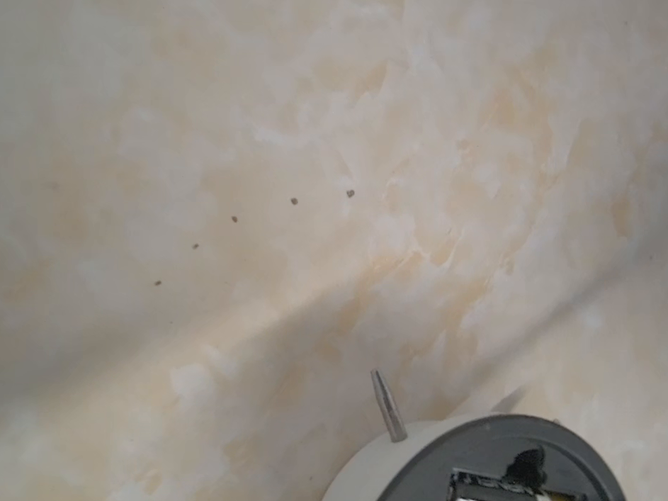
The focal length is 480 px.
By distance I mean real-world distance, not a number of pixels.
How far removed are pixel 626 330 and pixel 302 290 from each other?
0.17m

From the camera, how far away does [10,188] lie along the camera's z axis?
144 millimetres

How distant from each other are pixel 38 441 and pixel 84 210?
0.216 ft

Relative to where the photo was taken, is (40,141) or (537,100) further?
(537,100)

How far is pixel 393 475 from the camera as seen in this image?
0.12 metres

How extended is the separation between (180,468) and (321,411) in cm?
5.1

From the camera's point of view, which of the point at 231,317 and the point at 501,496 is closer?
the point at 501,496

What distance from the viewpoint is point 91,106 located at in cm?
15.6

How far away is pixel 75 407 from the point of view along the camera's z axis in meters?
0.14

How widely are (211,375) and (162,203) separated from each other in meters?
0.06

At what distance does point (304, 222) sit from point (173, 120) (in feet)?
0.17

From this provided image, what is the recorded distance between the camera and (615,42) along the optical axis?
0.827ft

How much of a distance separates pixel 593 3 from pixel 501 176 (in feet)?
0.34

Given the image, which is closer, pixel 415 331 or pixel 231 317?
pixel 231 317

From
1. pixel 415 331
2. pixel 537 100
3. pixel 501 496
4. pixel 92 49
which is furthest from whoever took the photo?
pixel 537 100

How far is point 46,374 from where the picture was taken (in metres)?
0.14

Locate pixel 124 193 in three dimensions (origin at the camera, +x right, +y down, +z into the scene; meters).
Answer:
(-0.066, -0.016, 0.155)

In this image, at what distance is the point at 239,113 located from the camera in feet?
0.57

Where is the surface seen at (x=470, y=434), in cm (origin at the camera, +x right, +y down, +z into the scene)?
(4.0, 5.0, 13.1)

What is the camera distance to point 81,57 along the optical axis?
0.16 meters

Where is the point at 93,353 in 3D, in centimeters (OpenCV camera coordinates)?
(-7.3, 3.0, 14.4)

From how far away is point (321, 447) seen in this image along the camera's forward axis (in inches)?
6.50

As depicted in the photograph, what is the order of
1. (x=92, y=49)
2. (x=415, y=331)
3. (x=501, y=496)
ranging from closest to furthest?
(x=501, y=496) < (x=92, y=49) < (x=415, y=331)
